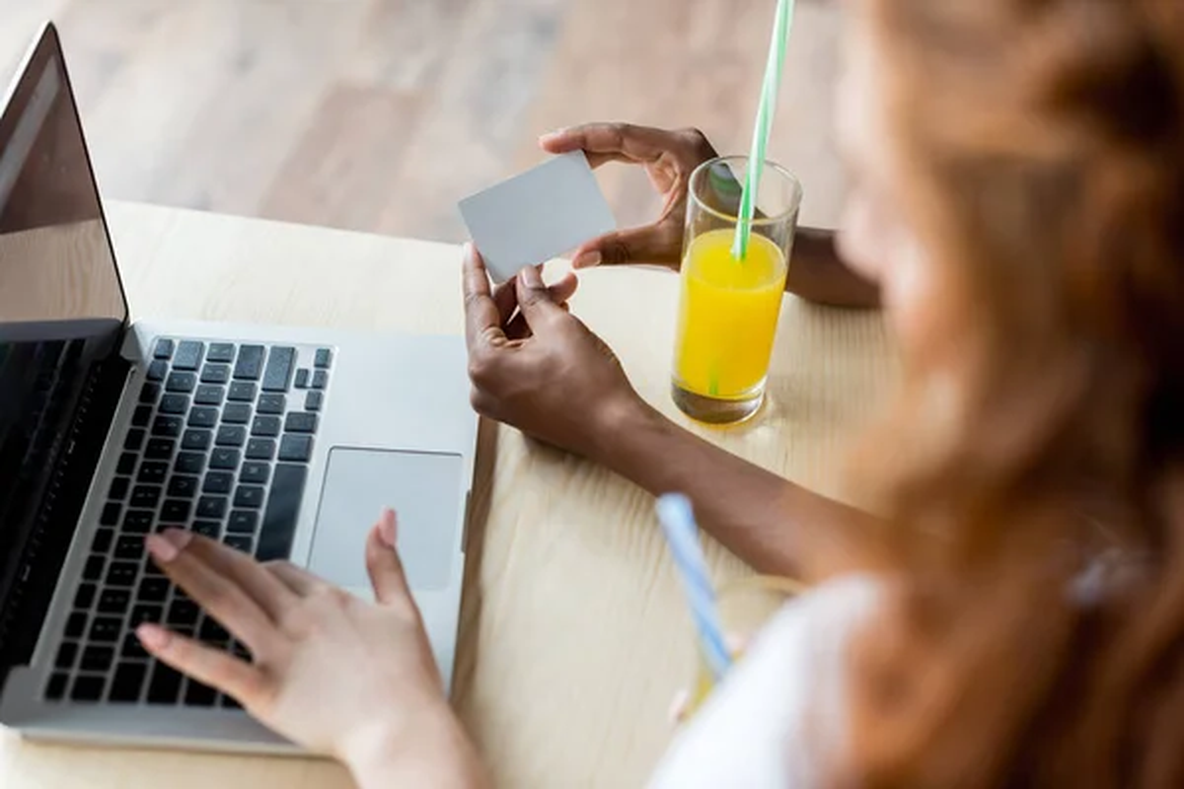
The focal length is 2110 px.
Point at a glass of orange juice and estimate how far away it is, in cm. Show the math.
Position in the image: (731, 290)
Opposite edges: (713, 423), (746, 158)
Size in pixels = √((746 - 713)² + (423 - 158)²) = 267 px
Real size ≈ 15.8 cm
Distance from the camera = focal length × real size / size in pixels = 2110 × 15.8 / 267 = 124.9 cm
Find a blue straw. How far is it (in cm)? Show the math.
Position in the image: (695, 578)
Opposite edges: (669, 494), (723, 677)
Size in pixels = √((723 - 669)² + (677 - 494)²) = 191 px
Real size ≈ 8.8 cm
Distance from the camera = focal length × real size / size in pixels = 2110 × 8.8 / 191 = 97.2 cm
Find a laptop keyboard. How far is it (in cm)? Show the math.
Position in the image: (200, 486)
Opposite edges: (93, 699), (271, 348)
Size in pixels = √((271 - 93)² + (699 - 348)²) = 394 px
Real size ≈ 22.1 cm
Distance from the camera = focal length × real size / size in pixels = 2110 × 22.1 / 394 = 118.4 cm
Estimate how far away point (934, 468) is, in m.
0.834
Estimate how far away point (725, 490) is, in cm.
118.5
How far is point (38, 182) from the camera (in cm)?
115.0
